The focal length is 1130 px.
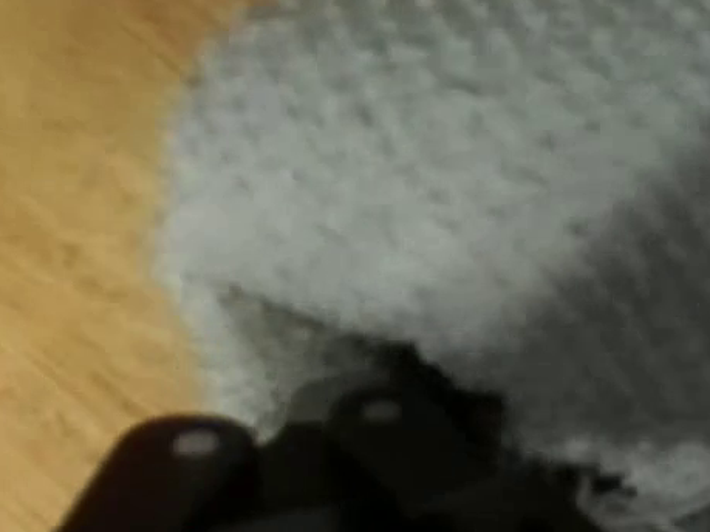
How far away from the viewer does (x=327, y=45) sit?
14.1 cm

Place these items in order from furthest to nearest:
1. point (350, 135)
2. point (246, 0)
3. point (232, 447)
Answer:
point (246, 0) → point (350, 135) → point (232, 447)

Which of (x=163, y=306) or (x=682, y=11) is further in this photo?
(x=163, y=306)

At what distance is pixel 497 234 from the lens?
0.132 m

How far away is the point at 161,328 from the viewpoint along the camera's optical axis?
19.3 cm

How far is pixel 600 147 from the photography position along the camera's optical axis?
0.129 meters

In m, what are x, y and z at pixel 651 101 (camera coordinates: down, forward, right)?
(-0.019, 0.128, 0.034)

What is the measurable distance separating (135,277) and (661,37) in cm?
9.9

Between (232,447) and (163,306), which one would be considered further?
(163,306)

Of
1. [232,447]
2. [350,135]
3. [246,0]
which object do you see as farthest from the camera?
[246,0]

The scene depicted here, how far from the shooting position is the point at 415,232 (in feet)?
0.443

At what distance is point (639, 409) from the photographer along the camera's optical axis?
131 millimetres

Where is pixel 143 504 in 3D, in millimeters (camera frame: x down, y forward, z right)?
(22, 108, -19)

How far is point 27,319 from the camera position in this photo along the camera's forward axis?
0.641 feet

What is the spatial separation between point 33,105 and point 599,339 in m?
0.102

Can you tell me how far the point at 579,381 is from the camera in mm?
132

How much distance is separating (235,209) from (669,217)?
0.054 metres

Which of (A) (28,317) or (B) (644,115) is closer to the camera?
(B) (644,115)

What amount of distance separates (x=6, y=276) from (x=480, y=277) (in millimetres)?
94

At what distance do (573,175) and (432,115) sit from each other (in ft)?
0.061

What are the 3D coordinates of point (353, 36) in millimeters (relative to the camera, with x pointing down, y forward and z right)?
(-29, 140, 0)

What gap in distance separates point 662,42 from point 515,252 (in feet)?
0.100

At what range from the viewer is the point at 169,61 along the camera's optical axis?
18.0 cm
